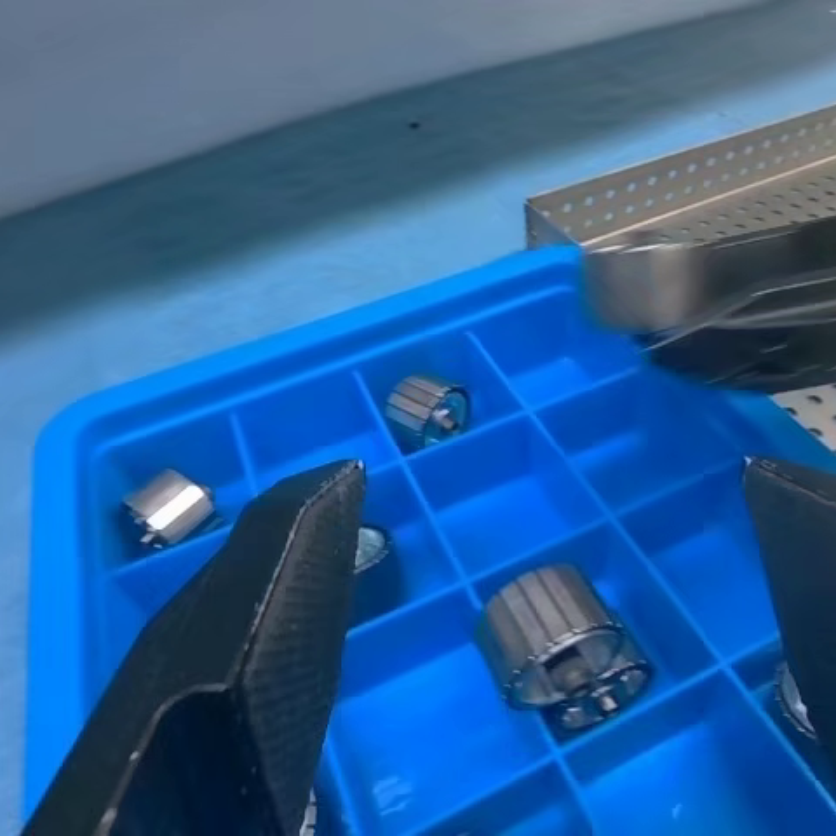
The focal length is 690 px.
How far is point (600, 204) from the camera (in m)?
0.390
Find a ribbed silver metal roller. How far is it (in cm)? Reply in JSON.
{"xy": [547, 636], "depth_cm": 17.5}
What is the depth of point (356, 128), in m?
0.534
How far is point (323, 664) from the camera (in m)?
0.081
